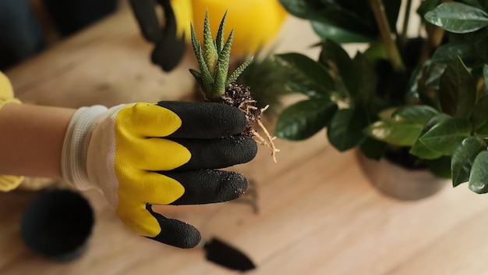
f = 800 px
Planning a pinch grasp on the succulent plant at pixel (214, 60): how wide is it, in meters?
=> roughly 0.048 meters
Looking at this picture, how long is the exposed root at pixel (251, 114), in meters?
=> roughly 0.075 meters
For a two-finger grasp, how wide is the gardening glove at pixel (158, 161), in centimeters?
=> roughly 11.5 centimeters
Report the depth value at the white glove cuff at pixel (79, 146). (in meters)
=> roughly 0.729 meters
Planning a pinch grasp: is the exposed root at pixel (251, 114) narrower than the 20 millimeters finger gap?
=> no
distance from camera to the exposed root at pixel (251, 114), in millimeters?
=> roughly 662 millimeters
